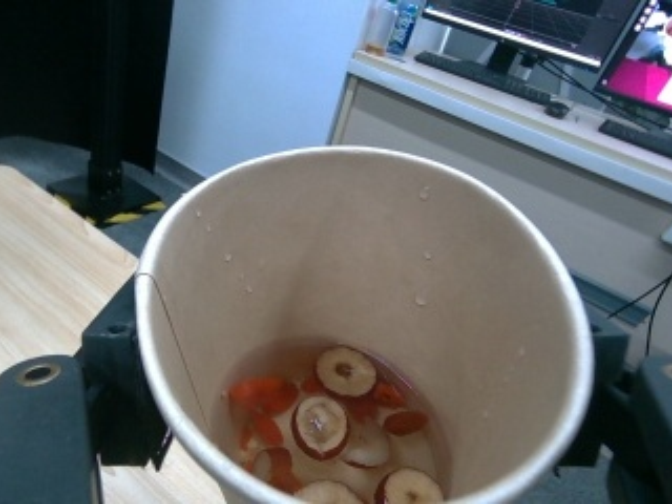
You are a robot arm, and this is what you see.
Comparing how far the surface at (578, 236) and the surface at (192, 169) are from the camera, the farther is the surface at (192, 169).
The z-distance from the camera to the surface at (670, 288) is 121cm.
Measured from the camera, the surface at (61, 139) sits behind the surface at (307, 32) by 22cm.
Seen from the camera, the surface at (255, 246) lies at a depth of 11cm.
distance from the surface at (307, 32) to the surface at (578, 236) is roughly 98cm
From the lens, the surface at (97, 139) is about 154cm away.
